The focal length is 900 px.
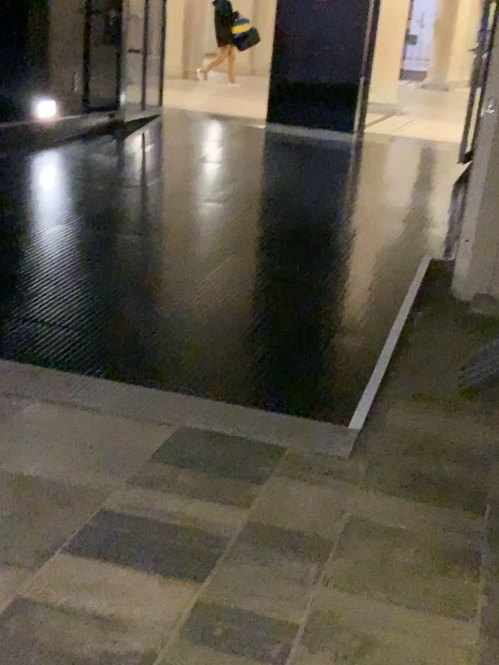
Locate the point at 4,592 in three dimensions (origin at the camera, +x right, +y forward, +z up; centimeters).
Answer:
(-65, 240, -70)

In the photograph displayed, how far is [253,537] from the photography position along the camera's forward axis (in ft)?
9.08

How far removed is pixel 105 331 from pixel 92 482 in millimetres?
1424

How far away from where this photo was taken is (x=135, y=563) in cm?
258

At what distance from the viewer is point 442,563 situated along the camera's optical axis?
8.91 ft

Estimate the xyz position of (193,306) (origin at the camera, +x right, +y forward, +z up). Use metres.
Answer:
(-0.29, 4.69, 0.14)

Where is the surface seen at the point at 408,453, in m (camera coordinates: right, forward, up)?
(0.62, 3.43, -0.47)

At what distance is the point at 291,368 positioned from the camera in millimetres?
4133

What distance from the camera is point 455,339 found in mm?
4696

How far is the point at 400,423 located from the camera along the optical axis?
3.68m

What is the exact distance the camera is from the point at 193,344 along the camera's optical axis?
429cm

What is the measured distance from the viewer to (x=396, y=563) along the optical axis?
8.83 feet

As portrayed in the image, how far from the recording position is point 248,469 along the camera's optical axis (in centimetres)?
319
